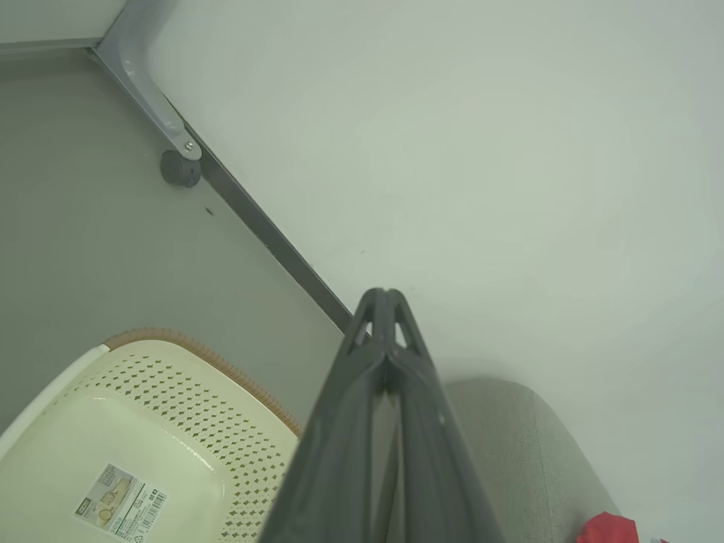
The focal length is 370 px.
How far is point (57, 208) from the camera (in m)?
0.466
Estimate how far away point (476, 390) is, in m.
0.788
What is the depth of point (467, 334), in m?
0.782
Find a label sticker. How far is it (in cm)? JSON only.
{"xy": [122, 504], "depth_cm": 40.3}
